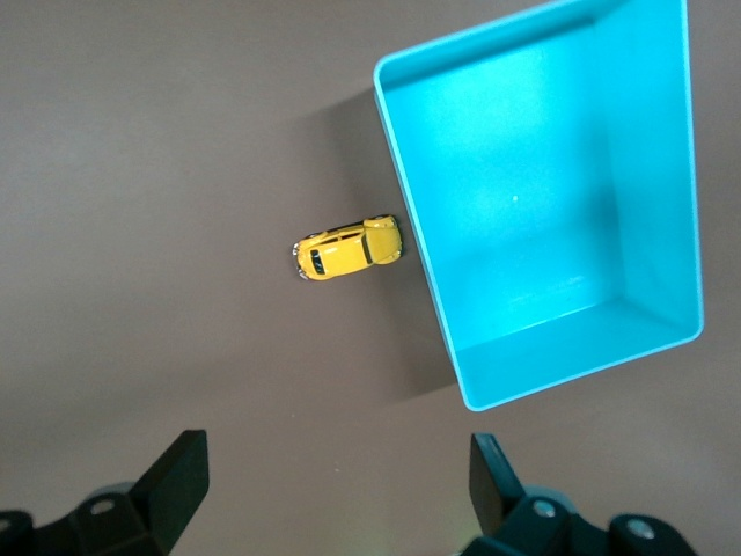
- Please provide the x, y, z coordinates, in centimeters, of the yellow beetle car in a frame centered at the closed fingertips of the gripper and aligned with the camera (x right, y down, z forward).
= (-1.7, -9.0, 28.0)
